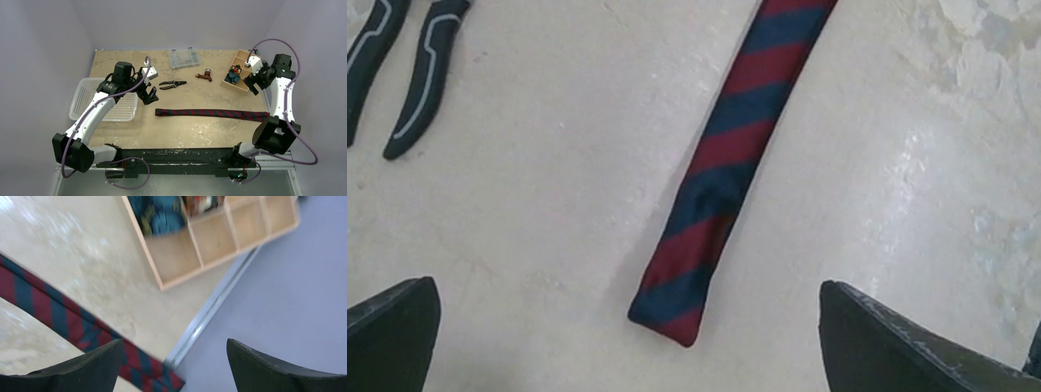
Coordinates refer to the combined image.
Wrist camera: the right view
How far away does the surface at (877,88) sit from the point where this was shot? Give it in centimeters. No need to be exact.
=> ~39 cm
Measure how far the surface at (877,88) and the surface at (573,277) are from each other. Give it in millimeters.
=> ~210 mm
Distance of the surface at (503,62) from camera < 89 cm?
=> yes
